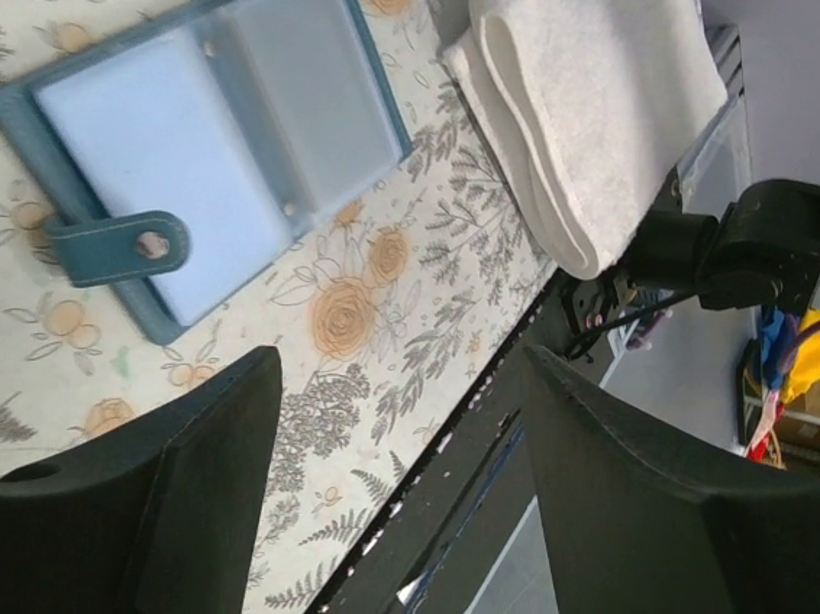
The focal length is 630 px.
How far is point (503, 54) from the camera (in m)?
0.322
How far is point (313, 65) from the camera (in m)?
0.263
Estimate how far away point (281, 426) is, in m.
0.290
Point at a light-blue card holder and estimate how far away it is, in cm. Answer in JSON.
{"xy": [202, 135], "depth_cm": 23.0}
